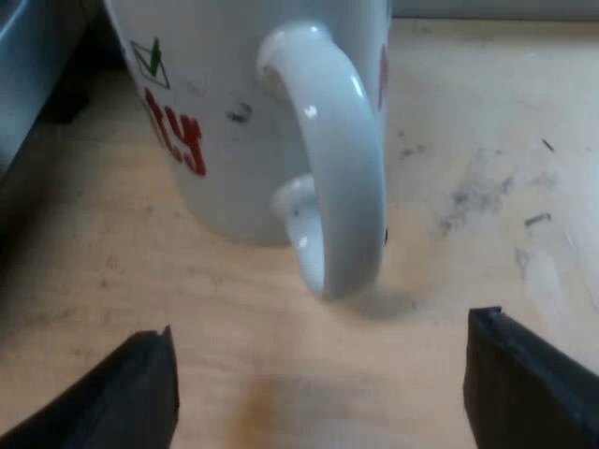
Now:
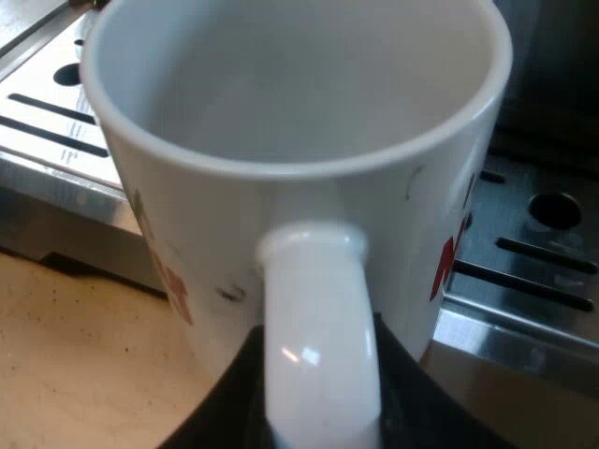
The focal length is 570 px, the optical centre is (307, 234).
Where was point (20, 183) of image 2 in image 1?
out of view
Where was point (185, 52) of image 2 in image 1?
out of view
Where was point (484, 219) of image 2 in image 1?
out of view
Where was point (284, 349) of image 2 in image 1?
moved
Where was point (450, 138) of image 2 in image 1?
out of view
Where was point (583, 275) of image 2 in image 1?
out of view
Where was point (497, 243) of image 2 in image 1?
out of view
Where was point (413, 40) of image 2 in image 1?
out of view
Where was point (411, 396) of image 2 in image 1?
on the gripper
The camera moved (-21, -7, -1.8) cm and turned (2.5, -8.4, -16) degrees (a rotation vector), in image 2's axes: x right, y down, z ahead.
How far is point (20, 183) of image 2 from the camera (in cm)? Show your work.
Same point in image 1: out of view, so can't triangulate
Depth by eye ≈ 24.0 cm
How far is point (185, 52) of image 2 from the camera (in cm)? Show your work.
Same point in image 1: out of view, so can't triangulate
Depth by eye ≈ 14.5 cm
